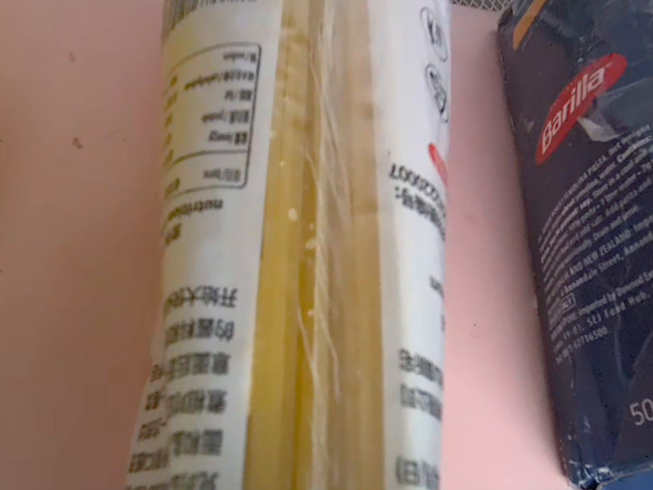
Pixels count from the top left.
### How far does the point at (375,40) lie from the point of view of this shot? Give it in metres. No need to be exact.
0.09m

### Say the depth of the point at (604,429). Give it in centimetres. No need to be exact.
14cm

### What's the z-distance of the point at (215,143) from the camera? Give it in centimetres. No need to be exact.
8cm

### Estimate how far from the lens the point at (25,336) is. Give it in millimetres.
120mm

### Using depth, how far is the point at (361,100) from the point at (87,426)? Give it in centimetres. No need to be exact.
9cm

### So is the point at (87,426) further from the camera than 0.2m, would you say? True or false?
false

